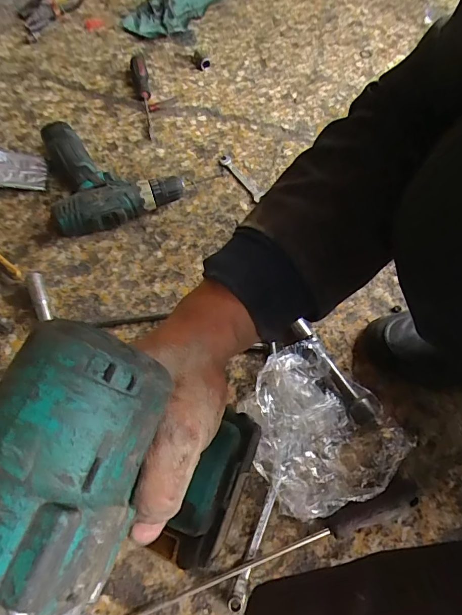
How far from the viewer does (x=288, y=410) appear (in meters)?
0.452

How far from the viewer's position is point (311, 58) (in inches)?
32.98

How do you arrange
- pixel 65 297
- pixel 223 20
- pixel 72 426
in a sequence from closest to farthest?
1. pixel 72 426
2. pixel 65 297
3. pixel 223 20

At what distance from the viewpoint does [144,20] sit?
83.0 cm

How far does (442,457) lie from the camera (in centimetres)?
46.0

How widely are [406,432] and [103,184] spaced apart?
1.714 ft

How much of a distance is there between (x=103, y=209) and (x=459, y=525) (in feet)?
1.944

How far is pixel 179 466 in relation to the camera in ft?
0.543

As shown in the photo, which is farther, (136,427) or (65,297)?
(65,297)

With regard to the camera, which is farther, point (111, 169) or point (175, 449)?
point (111, 169)

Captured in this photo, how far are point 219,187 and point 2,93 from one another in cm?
45.6

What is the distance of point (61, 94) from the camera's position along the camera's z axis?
72.4cm

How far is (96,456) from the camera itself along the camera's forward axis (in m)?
0.119

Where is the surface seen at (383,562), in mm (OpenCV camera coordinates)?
(71, 119, 179)

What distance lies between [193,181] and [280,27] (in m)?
0.554

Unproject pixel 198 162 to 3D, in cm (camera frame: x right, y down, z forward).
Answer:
(-5.5, -25.0, 66.4)

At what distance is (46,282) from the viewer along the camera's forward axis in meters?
0.537

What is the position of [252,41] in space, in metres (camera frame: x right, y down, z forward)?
(0.050, -0.602, 0.868)

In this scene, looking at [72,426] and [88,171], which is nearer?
[72,426]

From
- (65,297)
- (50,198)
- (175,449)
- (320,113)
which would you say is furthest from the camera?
(320,113)

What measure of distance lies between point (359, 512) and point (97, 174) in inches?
22.38

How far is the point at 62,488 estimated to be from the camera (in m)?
0.113

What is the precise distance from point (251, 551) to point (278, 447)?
10.6 centimetres
